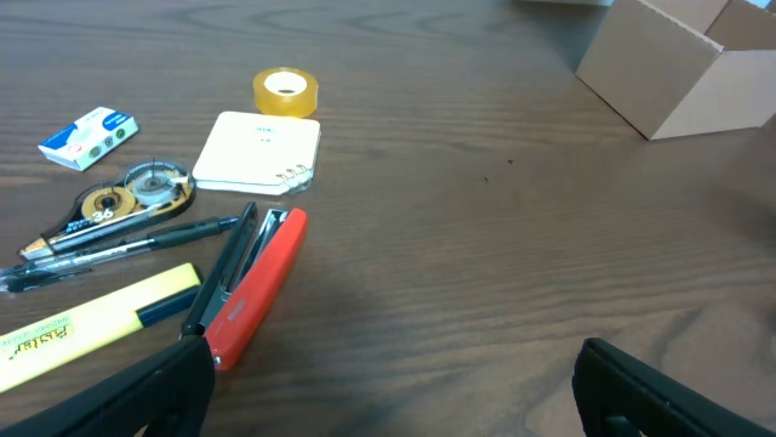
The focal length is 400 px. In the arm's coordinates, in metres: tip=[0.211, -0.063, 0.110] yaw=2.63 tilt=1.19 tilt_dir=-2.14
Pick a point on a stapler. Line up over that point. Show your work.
Stapler: at (249, 291)
Where the gripper would land: below the image
Error right in the image ~ -0.059 m
Error up in the image ~ 0.071 m
Image right, in the arm's axes = (cos(yaw), sin(yaw)) = (cos(2.63), sin(2.63)) = (-0.872, 0.490)
Image up, in the arm's axes = (-sin(yaw), cos(yaw)) = (-0.490, -0.872)
Move = error right * image right + error up * image up = -0.059 * (-0.872, 0.490) + 0.071 * (-0.490, -0.872) = (0.017, -0.091) m
Target = tip + move = (0.211, -0.063) + (0.017, -0.091) = (0.228, -0.154) m
Length of the move = sqrt(0.017**2 + (-0.091)**2) = 0.093 m
Lined up before the move (within 0.02 m)? 0.093 >= 0.02, so no
